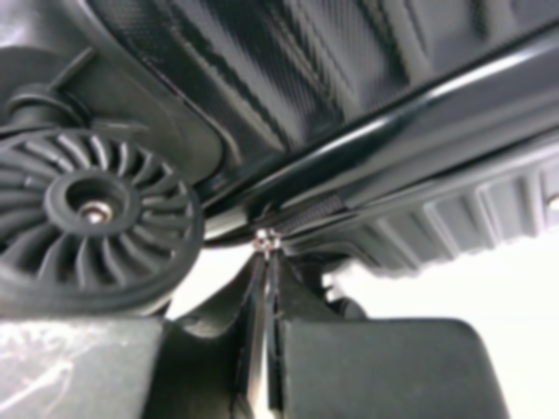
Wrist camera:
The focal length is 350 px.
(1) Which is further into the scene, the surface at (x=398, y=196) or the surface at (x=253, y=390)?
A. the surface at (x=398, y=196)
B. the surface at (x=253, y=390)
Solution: A
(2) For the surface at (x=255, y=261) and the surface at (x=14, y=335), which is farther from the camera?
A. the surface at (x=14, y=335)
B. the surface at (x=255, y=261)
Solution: B
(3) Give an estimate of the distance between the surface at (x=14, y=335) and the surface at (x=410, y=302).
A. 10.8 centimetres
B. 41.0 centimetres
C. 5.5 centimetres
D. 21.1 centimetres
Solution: D
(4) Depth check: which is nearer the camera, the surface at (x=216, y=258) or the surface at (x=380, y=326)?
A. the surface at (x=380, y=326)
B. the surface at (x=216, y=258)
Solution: A
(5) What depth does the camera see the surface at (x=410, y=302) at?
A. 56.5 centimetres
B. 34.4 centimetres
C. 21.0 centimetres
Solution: C
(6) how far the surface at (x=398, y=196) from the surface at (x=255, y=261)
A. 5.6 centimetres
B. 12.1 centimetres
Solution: A
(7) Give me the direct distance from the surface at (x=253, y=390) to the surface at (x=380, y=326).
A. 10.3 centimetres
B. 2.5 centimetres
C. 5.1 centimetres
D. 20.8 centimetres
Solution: C
